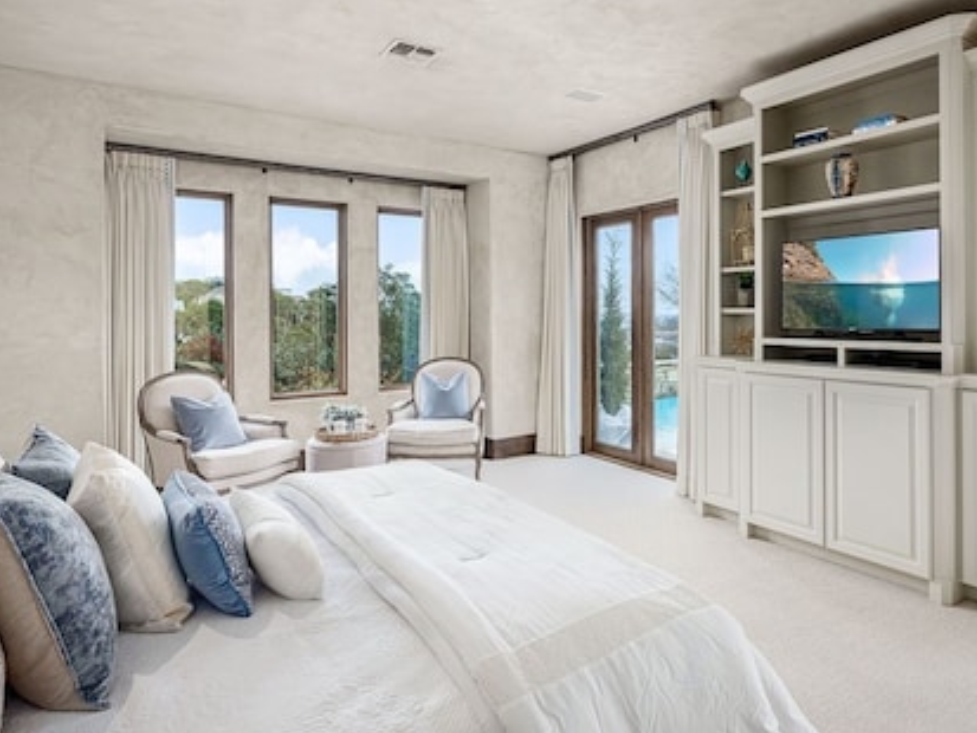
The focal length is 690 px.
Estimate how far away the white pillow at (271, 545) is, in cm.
170.4
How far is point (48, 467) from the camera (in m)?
1.880
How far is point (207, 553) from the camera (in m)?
1.646
